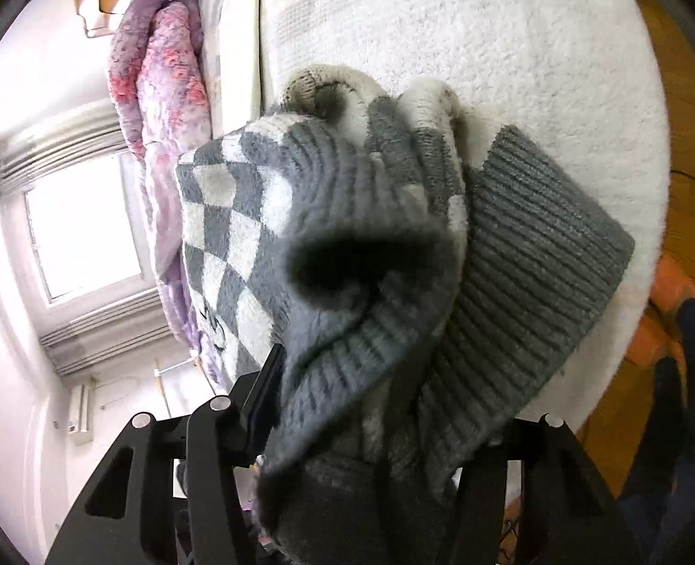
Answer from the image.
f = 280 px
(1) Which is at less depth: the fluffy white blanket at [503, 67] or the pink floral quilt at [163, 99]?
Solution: The fluffy white blanket is nearer the lens.
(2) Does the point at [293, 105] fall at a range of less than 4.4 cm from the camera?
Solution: Nope
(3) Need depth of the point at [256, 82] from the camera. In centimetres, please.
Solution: About 31.3 cm from the camera.
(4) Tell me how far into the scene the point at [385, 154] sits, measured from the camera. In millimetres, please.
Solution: 90 mm from the camera.
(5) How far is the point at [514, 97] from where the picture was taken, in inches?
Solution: 4.7 in, roughly.
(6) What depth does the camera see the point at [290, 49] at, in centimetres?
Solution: Around 23.6 cm.
